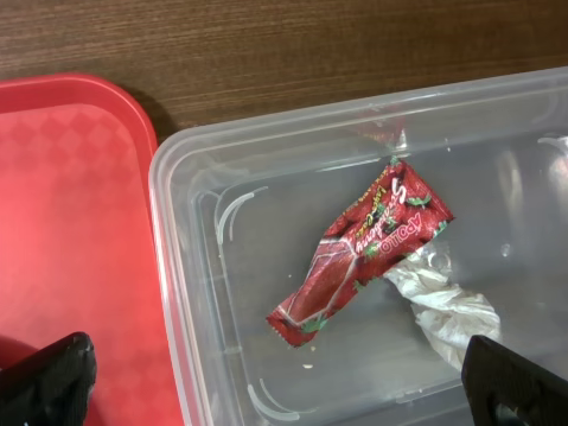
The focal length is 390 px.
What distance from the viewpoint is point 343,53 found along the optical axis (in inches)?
10.71

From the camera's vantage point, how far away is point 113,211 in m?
0.23

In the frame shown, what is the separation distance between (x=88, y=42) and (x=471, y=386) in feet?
0.89

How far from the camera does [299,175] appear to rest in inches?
10.07

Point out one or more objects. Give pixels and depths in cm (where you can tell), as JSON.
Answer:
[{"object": "tissue", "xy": [442, 309], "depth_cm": 24.0}, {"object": "red wrapper", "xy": [359, 255], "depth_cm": 24.4}, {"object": "clear tub", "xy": [176, 236]}]

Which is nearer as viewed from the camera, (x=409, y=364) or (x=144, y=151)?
(x=144, y=151)

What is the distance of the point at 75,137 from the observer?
235mm

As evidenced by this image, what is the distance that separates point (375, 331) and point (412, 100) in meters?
0.16

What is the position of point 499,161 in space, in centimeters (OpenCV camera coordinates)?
(15.8, -3.8, 28.3)

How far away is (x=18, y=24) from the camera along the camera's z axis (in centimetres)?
23.6

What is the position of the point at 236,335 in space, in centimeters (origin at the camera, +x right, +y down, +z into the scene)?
(-3.0, 7.7, 24.2)

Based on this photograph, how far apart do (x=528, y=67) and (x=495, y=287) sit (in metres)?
0.17

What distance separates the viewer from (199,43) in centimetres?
25.4

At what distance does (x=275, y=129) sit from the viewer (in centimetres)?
15.6

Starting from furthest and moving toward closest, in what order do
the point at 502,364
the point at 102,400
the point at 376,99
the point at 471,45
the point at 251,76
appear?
the point at 471,45
the point at 251,76
the point at 102,400
the point at 376,99
the point at 502,364

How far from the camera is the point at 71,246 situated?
0.23 metres

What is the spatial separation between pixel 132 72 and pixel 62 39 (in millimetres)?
48

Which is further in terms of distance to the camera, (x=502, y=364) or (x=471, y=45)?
(x=471, y=45)
